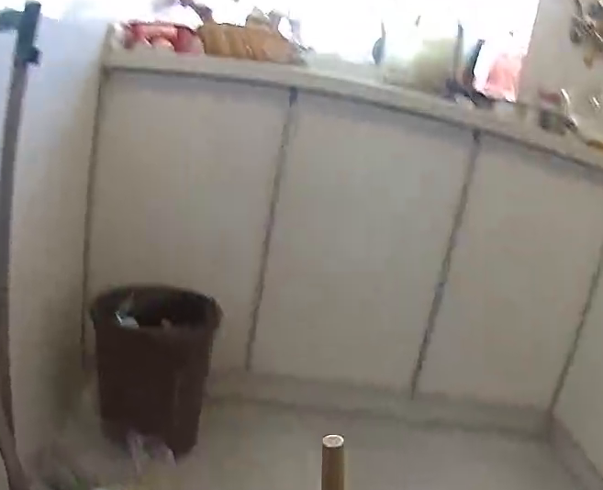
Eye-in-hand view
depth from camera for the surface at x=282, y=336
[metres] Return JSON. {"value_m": 1.29}
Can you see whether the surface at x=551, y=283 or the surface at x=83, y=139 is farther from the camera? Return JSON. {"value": "surface at x=551, y=283"}
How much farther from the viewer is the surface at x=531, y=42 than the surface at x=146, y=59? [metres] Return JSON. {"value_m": 0.56}
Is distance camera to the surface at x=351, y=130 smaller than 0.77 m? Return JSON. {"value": false}
